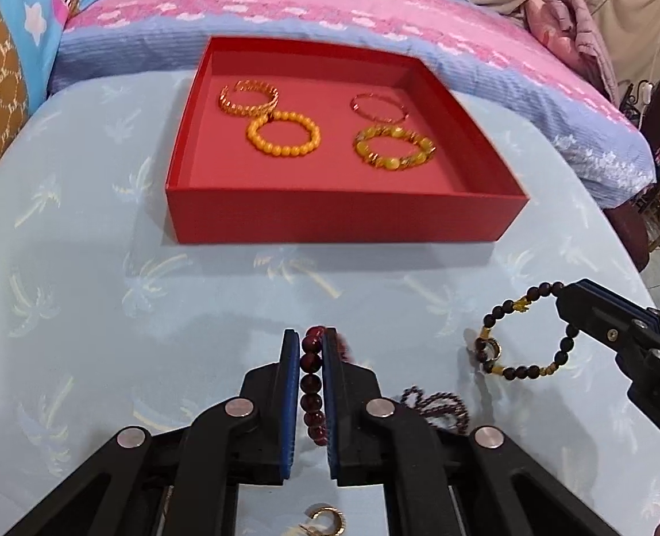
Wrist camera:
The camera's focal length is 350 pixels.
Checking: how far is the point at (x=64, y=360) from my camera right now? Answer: Somewhere near 14.9 centimeters.
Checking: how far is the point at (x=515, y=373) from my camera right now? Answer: Somewhere near 18.6 centimeters.
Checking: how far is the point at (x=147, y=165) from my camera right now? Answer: Somewhere near 23.8 centimeters.
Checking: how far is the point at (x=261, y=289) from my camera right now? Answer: Somewhere near 20.1 centimeters.
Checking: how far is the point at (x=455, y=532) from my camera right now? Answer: Somewhere near 4.3 centimeters.
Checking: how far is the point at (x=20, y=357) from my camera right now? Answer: Somewhere near 14.0 centimeters.
